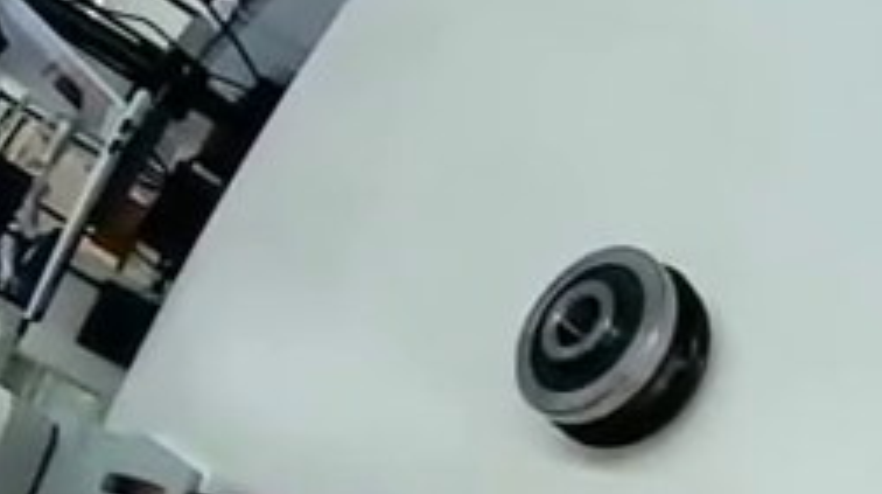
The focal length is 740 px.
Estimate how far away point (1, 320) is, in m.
4.737
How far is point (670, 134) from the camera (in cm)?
19.0
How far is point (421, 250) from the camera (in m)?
0.277
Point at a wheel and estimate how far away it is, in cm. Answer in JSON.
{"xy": [614, 345], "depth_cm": 14.3}
